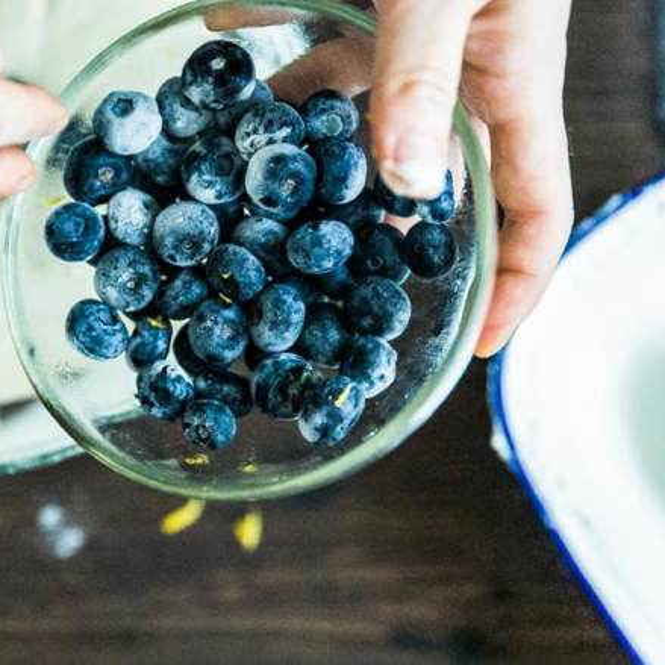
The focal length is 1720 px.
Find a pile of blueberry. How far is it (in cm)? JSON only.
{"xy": [241, 250], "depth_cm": 35.5}
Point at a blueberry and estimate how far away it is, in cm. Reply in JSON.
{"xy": [280, 181], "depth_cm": 34.7}
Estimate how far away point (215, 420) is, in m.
0.35
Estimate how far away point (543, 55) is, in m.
0.38
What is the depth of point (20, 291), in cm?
37.2
